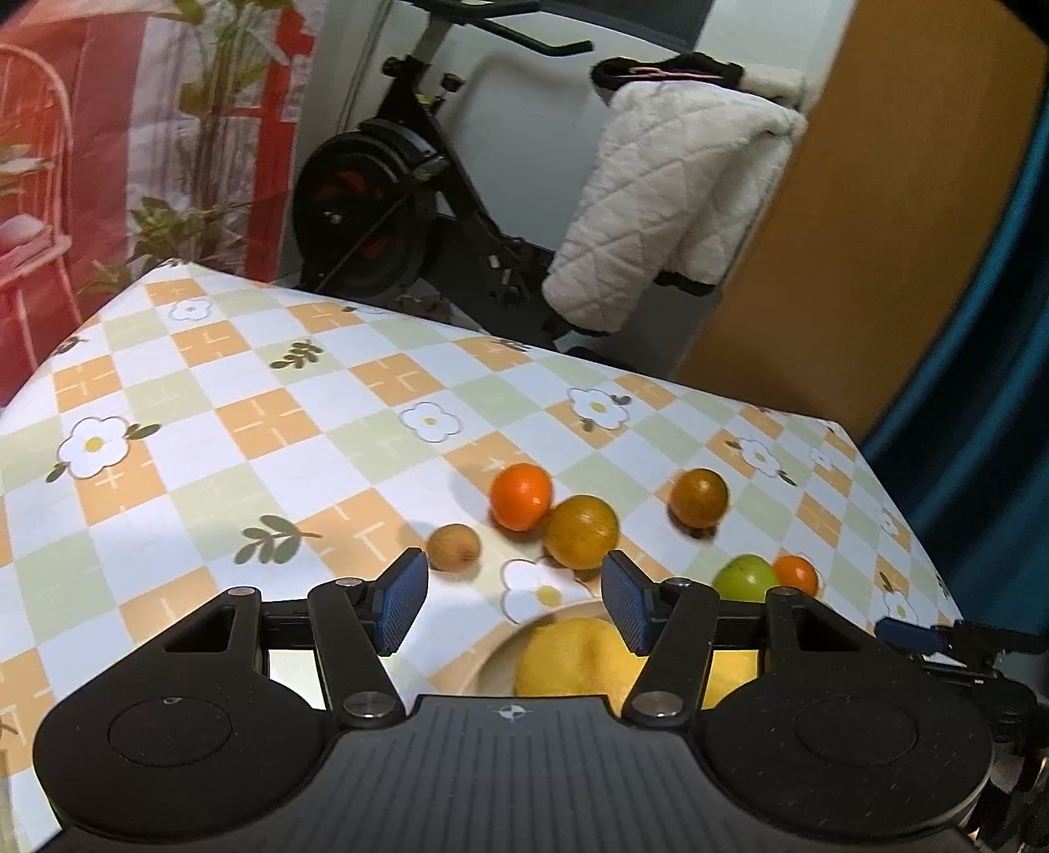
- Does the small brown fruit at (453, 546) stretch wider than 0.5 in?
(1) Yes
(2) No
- 1
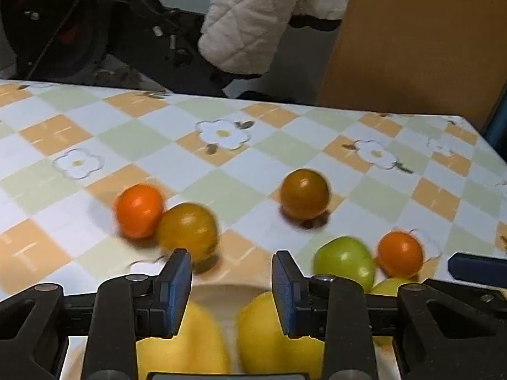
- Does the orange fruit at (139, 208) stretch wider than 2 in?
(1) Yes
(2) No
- 2
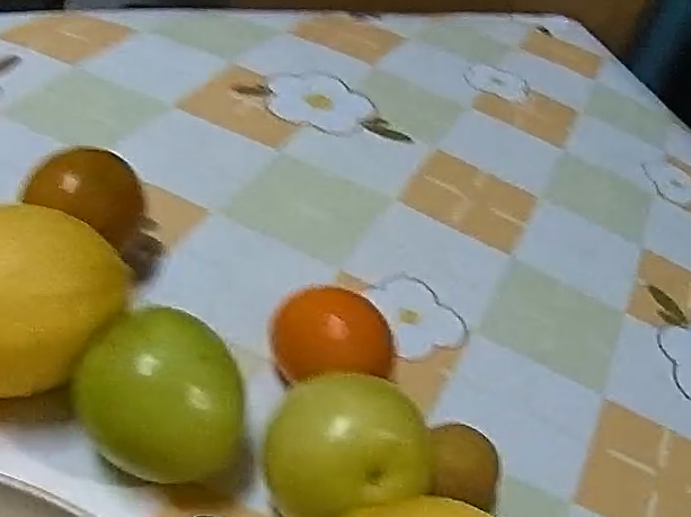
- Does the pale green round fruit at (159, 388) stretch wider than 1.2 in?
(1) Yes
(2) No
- 1
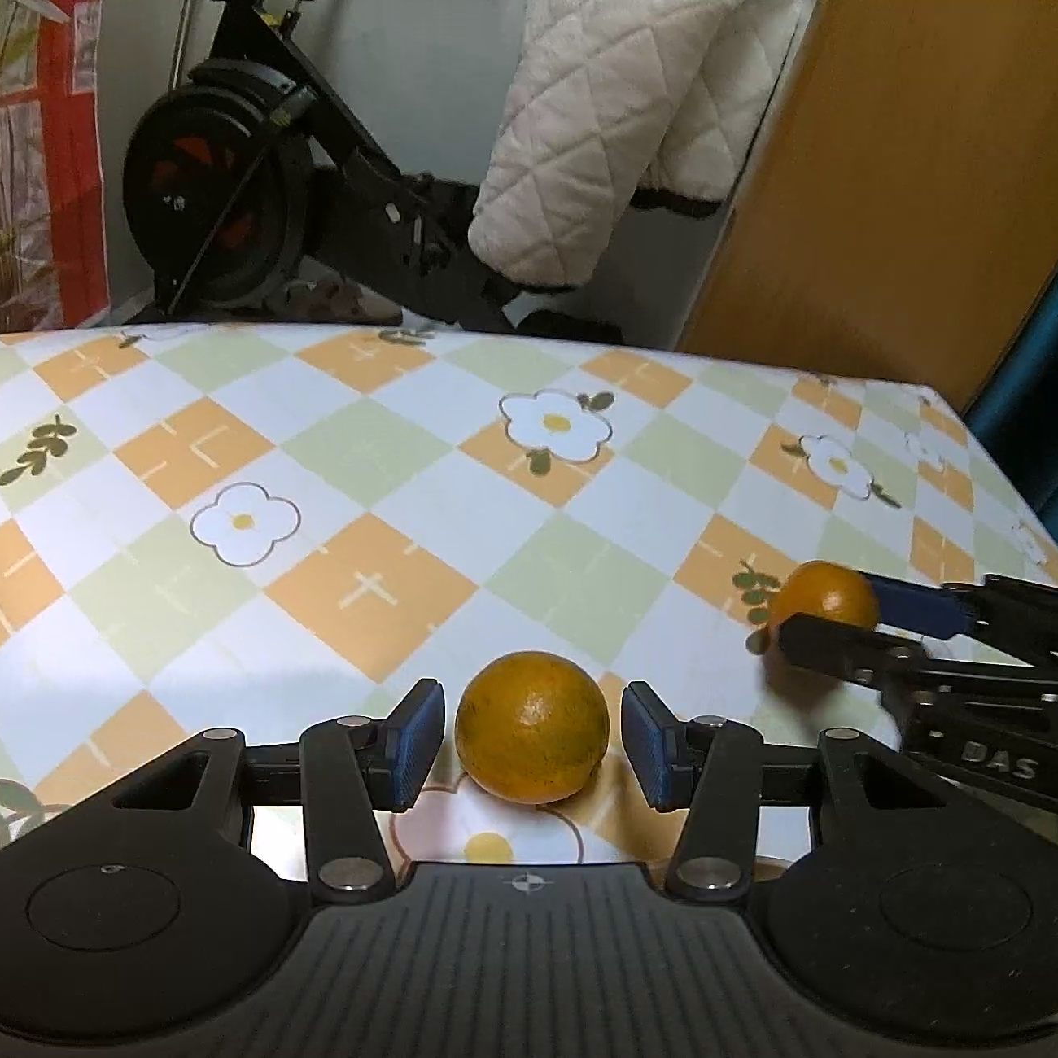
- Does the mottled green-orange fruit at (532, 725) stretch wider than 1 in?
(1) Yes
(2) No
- 1
